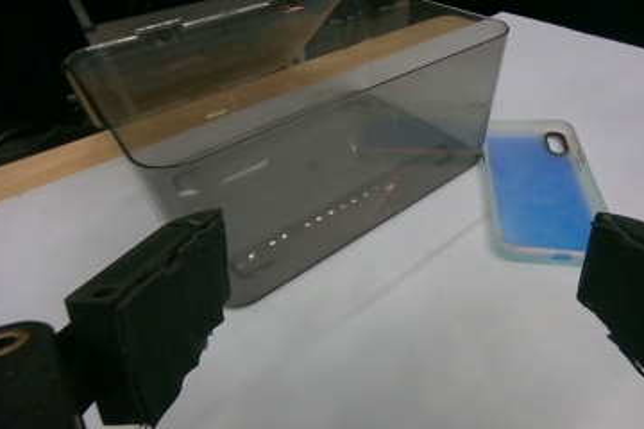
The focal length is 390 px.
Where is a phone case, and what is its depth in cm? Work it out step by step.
Position in the image: (546, 201)
Edge pixels: (490, 194), (597, 190)
Size in pixels = √((597 − 490)² + (194 − 190)²) = 107 px
True size ≈ 7.7 cm
Distance = focal length × true size ÷ size in pixels = 390 × 7.7 ÷ 107 = 28.1 cm
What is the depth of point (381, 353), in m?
0.193
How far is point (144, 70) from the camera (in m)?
0.267
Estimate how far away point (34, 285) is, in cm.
23.1
